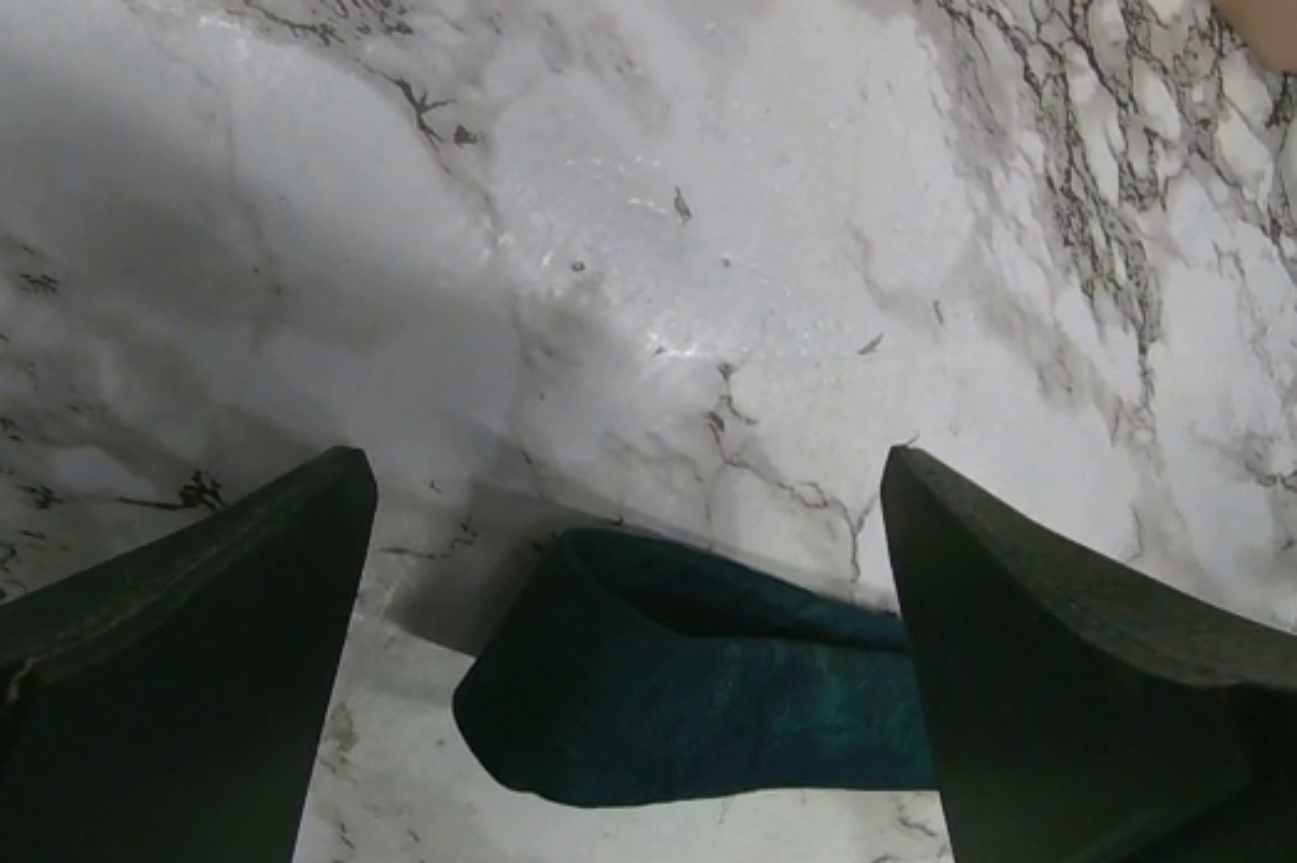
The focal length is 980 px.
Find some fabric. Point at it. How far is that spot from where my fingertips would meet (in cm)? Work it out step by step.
Where the fingertips would meet: at (626, 470), depth: about 14.9 cm
Fabric: at (653, 670), depth: about 15.4 cm
Forward = object depth - fingertip depth = 15.4 - 14.9 = 0.5 cm
Right of the fingertips: about 0.4 cm
Down from the fingertips: about 3.3 cm
Total distance = sqrt(forward^2 + right^2 + down^2) = sqrt(0.5^2 + 0.4^2 + 3.3^2) = 3.4 cm
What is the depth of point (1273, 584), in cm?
31.7
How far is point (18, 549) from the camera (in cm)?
13.2
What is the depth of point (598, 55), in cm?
15.9
